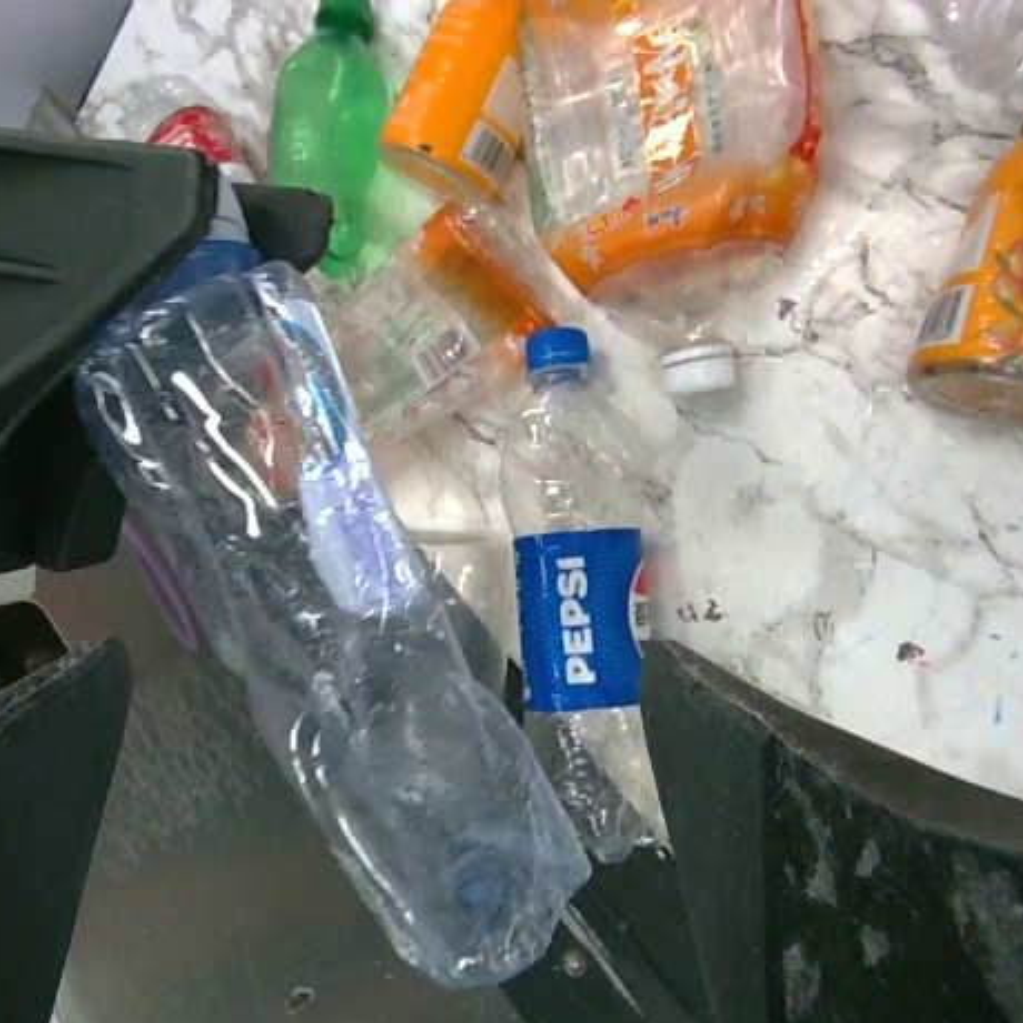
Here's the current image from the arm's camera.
The camera is separated from the orange bottle @ (1019, 332) by 11 inches.
The blue-labelled bottle @ (570, 461) has a width of 2 inches.
The physical length of the blue-labelled bottle @ (570, 461) comes to roughly 9 inches.
The range from the camera to the blue-labelled bottle @ (570, 461) is 17 inches.
The distance from the orange bottle @ (1019, 332) to the blue-labelled bottle @ (570, 461) is 8 inches.
